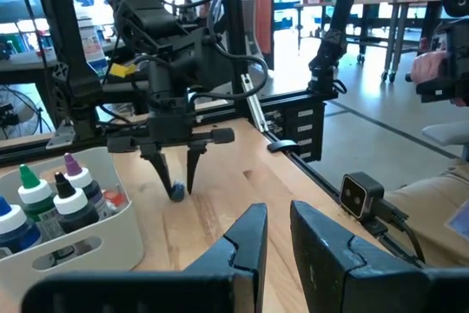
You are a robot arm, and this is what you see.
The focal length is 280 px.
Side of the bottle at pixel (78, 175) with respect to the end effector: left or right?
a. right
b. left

b

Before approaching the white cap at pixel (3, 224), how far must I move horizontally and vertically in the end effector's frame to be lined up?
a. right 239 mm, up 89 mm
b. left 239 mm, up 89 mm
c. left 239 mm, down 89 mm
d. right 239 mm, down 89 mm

c

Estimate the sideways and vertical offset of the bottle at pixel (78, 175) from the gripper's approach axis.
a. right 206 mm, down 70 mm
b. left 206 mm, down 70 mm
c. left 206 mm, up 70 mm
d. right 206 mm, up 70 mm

b

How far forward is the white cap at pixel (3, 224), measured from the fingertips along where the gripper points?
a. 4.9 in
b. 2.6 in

a

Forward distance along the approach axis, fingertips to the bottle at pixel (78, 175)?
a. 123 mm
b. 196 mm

b

